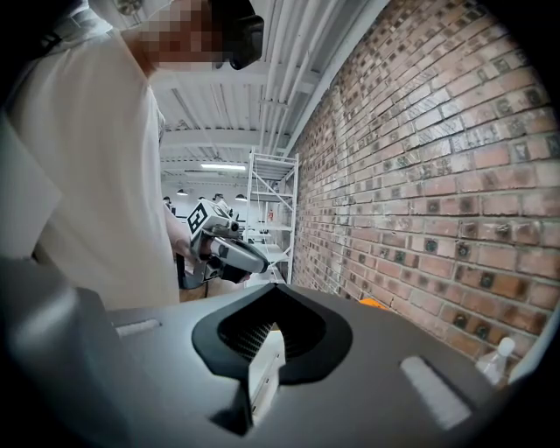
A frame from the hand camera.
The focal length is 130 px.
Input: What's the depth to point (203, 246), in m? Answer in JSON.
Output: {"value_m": 0.214}
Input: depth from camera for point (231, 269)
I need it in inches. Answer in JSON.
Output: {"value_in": 9.2}
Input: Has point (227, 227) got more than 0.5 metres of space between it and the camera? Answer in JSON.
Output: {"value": false}
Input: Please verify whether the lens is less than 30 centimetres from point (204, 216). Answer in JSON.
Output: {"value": true}
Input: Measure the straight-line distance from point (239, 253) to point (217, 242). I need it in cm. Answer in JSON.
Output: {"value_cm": 4.3}
